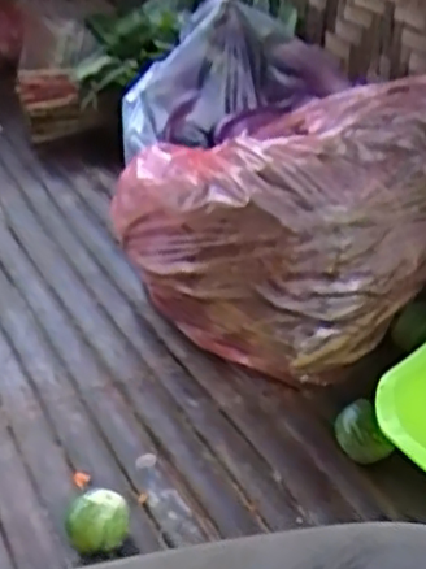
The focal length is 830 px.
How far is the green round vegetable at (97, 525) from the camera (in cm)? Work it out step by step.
Edges: (96, 488), (96, 553)
Physical span ≈ 4.0 cm
Apparent span = 553 - 488 = 65 px
Distance = focal length · physical span / apparent span = 830 · 4.0 / 65 = 51.1 cm
